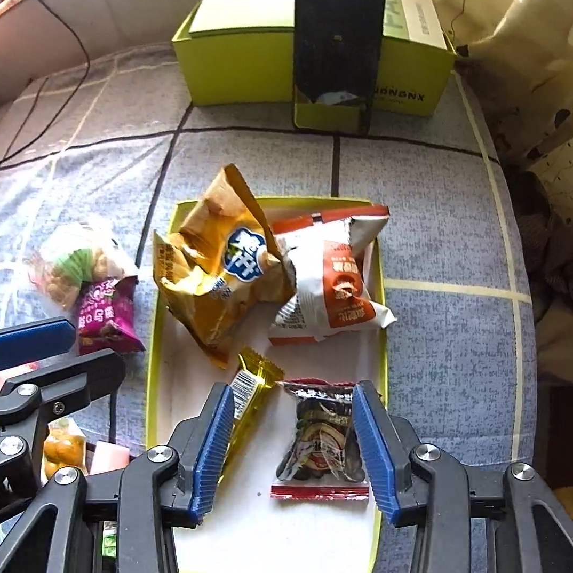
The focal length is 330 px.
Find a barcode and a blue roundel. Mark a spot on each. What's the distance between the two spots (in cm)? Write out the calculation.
Barcode: pixel (246, 383), depth ≈ 20.4 cm
Blue roundel: pixel (243, 248), depth ≈ 19.9 cm
Difference across the image ≈ 8.5 cm
Depth difference = 20.4 - 19.9 = 0.5 cm
Total distance = √(difference across the image² + depth difference²) = √(8.5² + 0.5²) = 8.5 cm
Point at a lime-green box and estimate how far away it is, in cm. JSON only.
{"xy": [234, 41], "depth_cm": 22.9}
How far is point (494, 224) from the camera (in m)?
0.26
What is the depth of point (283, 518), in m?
0.20
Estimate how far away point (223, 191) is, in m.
0.20
